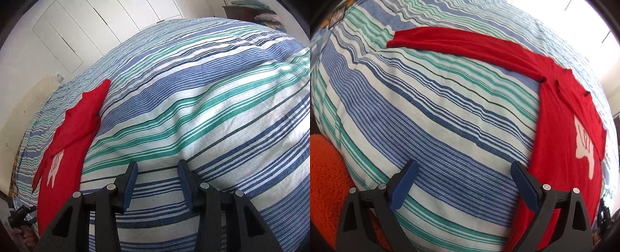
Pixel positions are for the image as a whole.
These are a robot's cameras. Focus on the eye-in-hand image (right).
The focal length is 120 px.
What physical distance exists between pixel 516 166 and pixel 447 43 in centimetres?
22.2

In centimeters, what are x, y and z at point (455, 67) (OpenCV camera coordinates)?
(-1.3, -8.9, 15.8)

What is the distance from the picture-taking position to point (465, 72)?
0.158m

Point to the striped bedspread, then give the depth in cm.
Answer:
(436, 116), 12.4 cm

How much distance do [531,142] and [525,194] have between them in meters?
0.077

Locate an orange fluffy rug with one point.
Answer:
(327,174)

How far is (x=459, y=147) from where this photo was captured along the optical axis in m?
0.117

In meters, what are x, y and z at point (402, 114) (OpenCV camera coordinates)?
(-0.067, -0.015, 0.117)

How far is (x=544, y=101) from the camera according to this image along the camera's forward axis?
0.164 metres

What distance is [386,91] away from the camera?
0.123 m

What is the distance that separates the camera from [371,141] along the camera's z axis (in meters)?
0.095

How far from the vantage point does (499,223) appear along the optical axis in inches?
3.61

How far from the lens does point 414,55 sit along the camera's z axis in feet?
0.512

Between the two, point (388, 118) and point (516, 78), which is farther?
point (516, 78)

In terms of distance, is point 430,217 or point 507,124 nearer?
point 430,217

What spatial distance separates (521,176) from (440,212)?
0.081m

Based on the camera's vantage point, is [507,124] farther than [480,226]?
Yes

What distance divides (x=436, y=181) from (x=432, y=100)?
8.8 cm

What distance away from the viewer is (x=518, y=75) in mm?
179
